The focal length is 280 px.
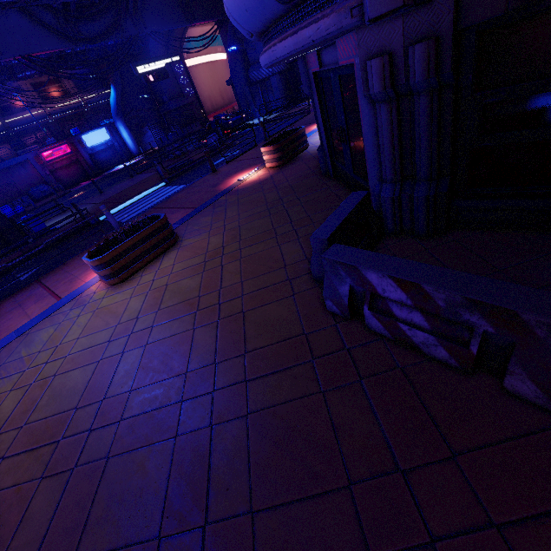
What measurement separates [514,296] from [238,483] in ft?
9.64

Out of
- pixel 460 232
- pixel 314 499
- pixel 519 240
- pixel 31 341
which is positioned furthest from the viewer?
pixel 31 341

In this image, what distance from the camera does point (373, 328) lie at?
11.3 feet

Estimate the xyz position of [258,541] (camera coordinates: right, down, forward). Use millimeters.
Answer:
(-142, 2155, 2250)

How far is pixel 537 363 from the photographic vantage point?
221cm

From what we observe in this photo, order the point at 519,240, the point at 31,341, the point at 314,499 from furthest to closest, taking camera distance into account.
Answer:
1. the point at 31,341
2. the point at 519,240
3. the point at 314,499

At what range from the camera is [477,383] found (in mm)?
2651

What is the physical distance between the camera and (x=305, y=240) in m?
5.78

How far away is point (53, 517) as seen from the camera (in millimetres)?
2919

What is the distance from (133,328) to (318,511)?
4354mm

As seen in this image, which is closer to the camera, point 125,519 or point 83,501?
point 125,519

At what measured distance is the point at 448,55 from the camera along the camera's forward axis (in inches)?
126

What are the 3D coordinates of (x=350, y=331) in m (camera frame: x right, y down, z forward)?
(0.98, 0.73, 3.59)

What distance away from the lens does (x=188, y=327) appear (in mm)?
4734

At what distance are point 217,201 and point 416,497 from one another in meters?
9.44

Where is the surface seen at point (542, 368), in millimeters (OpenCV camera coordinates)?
(2108, 733, 2195)

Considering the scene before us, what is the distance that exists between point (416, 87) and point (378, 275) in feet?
8.30

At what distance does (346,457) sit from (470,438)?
1.05 metres

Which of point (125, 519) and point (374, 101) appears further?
point (374, 101)

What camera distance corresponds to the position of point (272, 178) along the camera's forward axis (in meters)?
10.0

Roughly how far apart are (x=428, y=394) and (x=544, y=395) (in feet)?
2.79

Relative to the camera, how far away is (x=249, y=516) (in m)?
2.39

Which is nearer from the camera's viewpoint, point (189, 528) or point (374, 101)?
point (189, 528)
